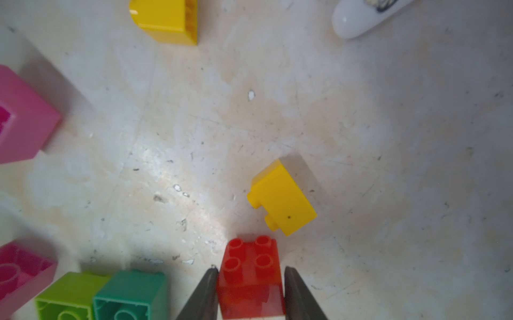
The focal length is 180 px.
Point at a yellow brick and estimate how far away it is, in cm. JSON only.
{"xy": [282, 199], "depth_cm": 9.1}
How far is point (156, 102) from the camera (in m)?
0.096
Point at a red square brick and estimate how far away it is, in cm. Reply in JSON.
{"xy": [250, 276], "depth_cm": 8.5}
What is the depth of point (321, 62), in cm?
8.8
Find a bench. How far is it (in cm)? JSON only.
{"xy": [389, 139], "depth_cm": 9.5}
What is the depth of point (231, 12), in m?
0.084
